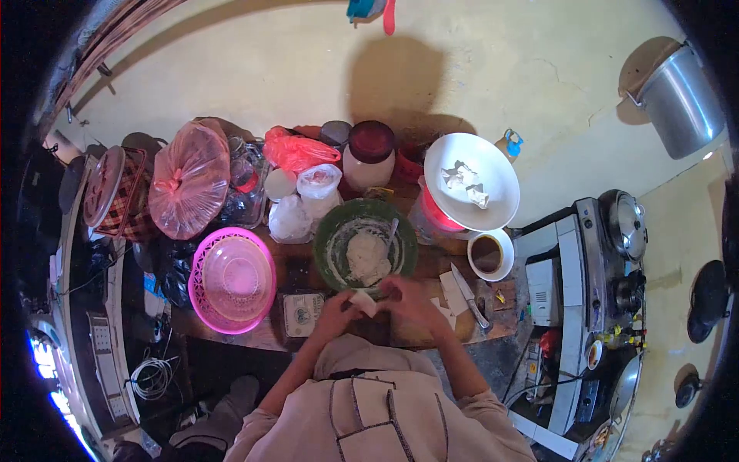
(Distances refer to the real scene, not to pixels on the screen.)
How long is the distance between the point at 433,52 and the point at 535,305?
5.400 feet

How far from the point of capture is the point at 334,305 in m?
0.422

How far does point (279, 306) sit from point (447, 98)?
0.658 m

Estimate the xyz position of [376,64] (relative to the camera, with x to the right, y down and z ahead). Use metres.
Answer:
(-0.006, -0.362, 0.417)

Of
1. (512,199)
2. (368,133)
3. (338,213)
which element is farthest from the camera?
(338,213)

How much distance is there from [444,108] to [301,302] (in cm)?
59.7

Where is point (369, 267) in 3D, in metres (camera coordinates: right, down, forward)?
(-0.025, 0.090, 0.604)

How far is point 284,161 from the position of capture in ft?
1.711

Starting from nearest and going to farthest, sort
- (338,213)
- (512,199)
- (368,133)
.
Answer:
(512,199) → (368,133) → (338,213)

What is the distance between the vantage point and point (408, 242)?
1.979 ft

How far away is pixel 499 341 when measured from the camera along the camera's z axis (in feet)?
4.175

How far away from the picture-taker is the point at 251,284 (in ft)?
1.825

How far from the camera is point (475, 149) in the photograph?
416mm

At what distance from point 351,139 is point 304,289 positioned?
38.5 centimetres

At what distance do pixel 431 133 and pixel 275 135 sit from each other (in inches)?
16.63

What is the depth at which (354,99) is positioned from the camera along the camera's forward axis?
526mm

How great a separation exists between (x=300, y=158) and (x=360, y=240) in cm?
26.2

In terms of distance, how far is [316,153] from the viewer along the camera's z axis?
51.7cm

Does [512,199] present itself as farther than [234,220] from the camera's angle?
No

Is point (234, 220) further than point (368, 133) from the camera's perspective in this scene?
Yes

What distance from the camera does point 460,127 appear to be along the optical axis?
59.7 cm

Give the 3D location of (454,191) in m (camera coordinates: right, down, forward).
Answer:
(0.140, -0.076, 0.421)

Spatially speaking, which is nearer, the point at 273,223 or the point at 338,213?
the point at 273,223
